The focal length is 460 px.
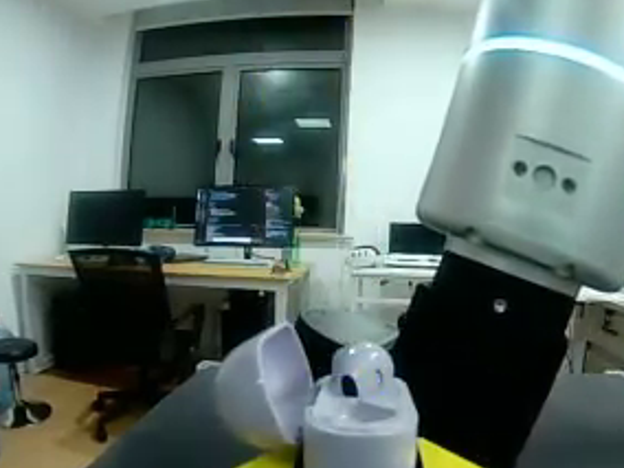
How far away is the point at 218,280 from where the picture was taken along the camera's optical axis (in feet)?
6.773

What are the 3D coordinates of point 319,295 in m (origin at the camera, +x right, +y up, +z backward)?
(0.044, -0.361, -2.711)

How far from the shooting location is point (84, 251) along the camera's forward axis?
1787 millimetres

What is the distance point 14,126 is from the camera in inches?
88.23

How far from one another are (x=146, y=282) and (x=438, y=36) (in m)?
2.252

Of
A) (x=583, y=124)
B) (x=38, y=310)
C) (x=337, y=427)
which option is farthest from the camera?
(x=38, y=310)

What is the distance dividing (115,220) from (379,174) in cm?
161.2

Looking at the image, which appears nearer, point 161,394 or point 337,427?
point 337,427

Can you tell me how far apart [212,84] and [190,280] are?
5.341ft

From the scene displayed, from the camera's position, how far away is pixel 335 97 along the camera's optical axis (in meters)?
2.947

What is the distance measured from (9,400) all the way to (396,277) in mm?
1986

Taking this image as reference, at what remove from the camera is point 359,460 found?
89mm

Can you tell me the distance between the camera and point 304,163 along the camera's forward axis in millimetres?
3001

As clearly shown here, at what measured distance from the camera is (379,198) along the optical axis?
2790mm

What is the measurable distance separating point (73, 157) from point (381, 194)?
2053 millimetres

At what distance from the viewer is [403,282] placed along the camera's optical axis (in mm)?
2290

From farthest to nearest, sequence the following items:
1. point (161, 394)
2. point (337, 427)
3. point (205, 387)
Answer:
1. point (161, 394)
2. point (205, 387)
3. point (337, 427)

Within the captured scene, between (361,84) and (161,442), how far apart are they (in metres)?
2.672

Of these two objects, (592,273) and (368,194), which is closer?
(592,273)

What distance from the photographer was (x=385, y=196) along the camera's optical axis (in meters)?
2.783

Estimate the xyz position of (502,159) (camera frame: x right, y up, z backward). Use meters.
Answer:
(0.067, 0.028, -0.154)

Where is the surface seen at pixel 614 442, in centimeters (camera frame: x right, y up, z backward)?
(32.7, -22.5, -38.8)

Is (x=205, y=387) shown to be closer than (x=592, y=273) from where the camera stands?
No
